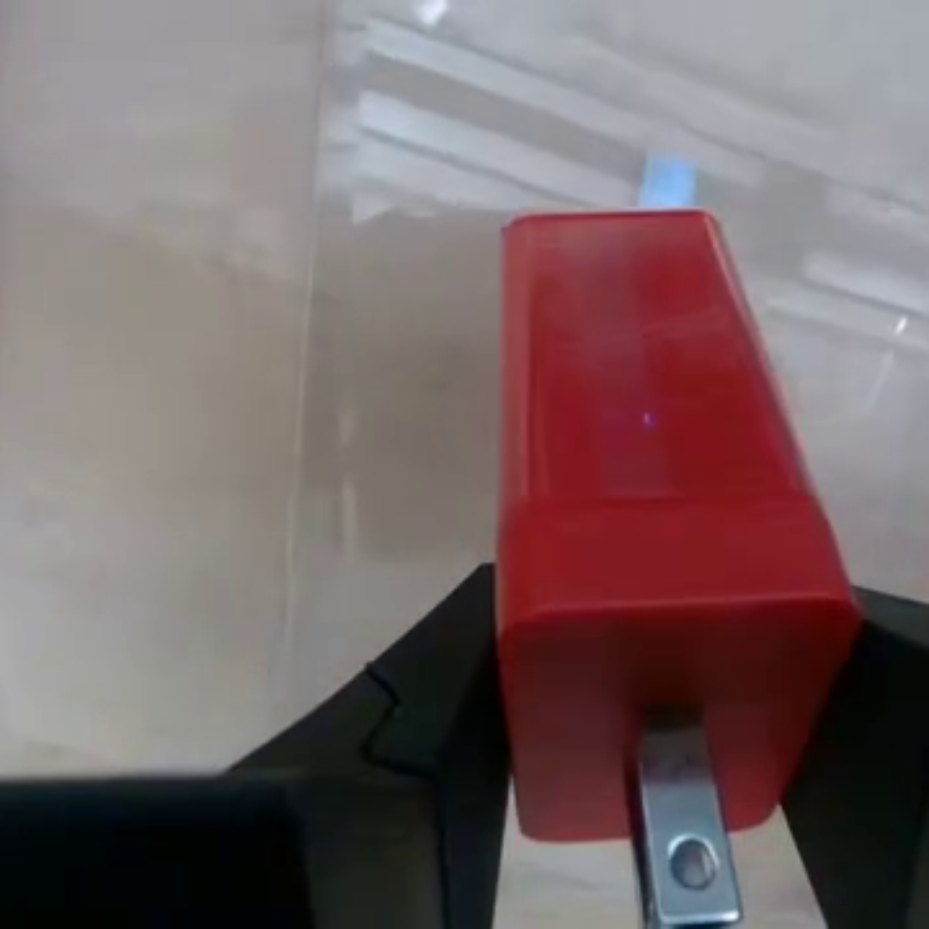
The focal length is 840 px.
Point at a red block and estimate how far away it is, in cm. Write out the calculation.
Pixel: (672, 579)
Opposite edges: (499, 526), (827, 526)
Span in the image = 827 - 499 = 328 px
Actual span ≈ 2.8 cm
Depth = focal length × actual span / span in the image = 840 × 2.8 / 328 = 7.2 cm
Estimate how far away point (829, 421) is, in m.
0.15
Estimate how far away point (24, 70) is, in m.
0.13
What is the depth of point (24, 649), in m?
0.15
